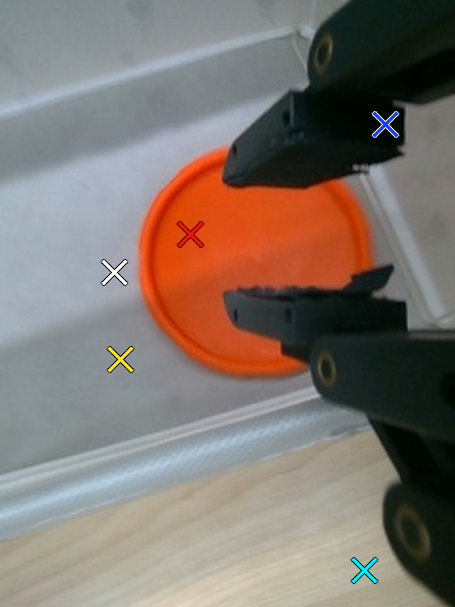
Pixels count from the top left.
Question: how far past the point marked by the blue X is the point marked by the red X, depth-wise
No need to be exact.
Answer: about 21 centimeters

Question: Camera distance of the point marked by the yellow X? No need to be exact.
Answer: about 28 centimeters

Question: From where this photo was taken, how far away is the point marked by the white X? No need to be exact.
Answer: about 29 centimeters

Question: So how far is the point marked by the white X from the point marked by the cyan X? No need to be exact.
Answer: about 24 centimeters

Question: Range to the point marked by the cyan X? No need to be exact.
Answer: about 25 centimeters

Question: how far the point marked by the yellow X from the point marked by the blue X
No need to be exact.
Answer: about 24 centimeters

